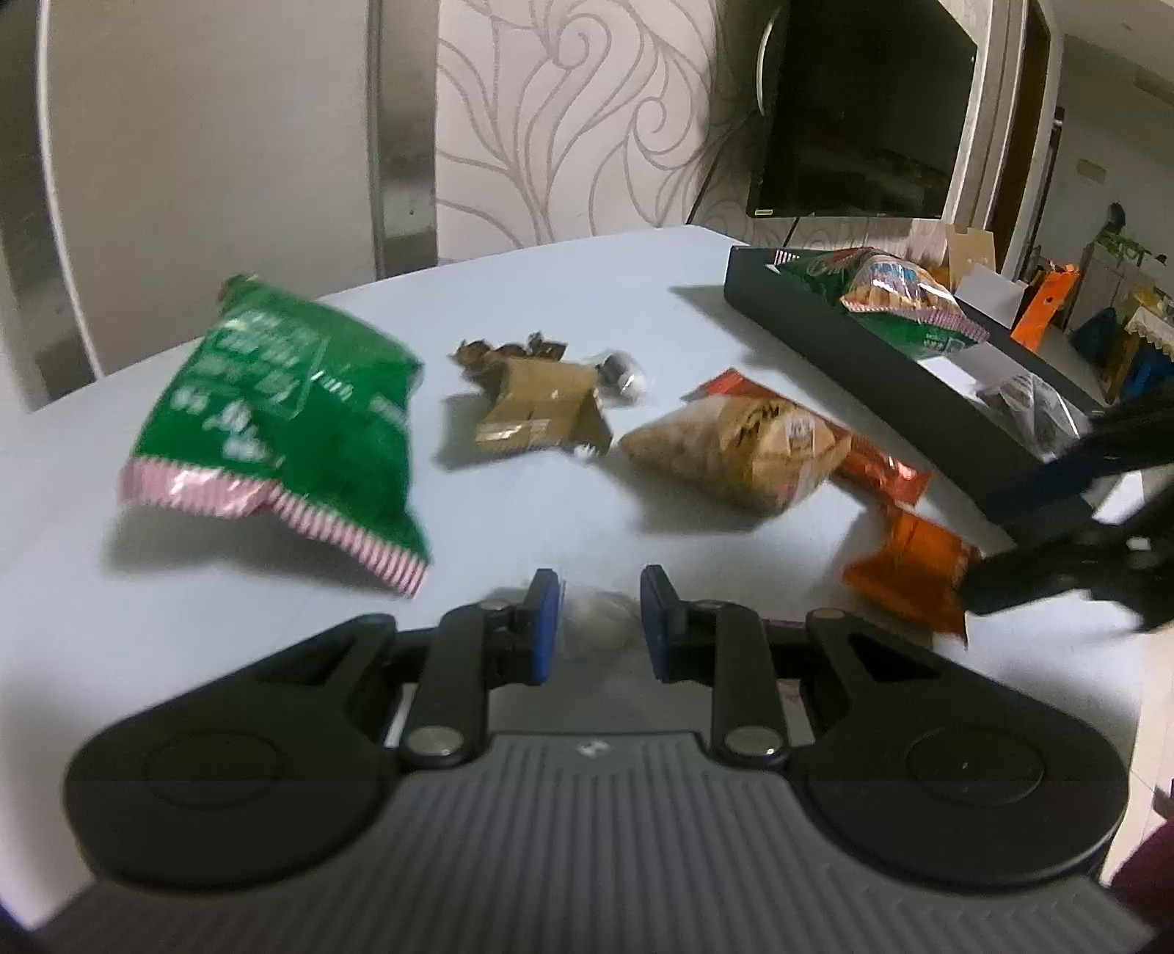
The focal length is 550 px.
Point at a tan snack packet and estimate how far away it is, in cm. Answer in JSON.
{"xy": [764, 455], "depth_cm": 18.2}
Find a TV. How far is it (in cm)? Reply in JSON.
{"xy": [866, 124], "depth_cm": 72.3}
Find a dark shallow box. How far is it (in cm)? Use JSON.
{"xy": [955, 435], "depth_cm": 23.4}
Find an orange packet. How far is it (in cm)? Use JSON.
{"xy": [915, 574], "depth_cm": 16.6}
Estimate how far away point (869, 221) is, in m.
1.06
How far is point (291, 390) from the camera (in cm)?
14.2
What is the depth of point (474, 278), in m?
0.39
